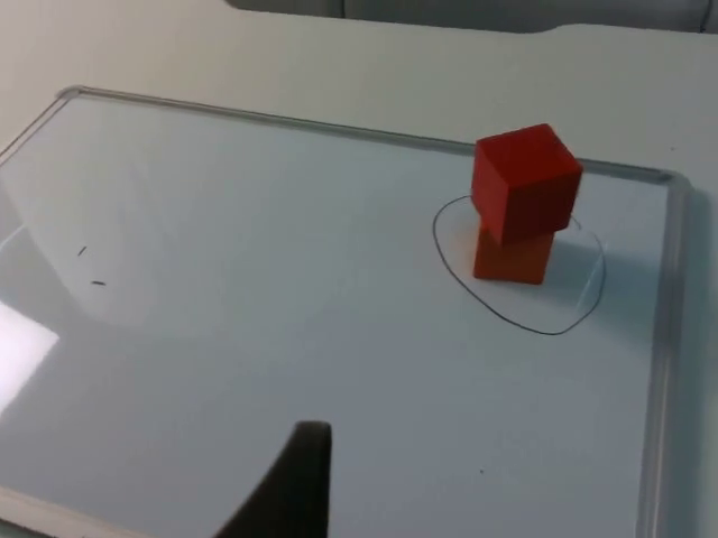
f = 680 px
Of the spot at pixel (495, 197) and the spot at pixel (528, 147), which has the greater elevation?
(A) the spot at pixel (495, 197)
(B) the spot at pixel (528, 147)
(B) the spot at pixel (528, 147)
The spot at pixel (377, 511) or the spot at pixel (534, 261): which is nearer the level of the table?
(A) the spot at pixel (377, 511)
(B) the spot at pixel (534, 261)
(A) the spot at pixel (377, 511)
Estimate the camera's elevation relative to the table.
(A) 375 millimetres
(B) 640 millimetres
(A) 375 millimetres
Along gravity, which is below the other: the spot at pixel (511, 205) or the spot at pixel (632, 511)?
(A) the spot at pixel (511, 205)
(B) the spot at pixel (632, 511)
(B) the spot at pixel (632, 511)
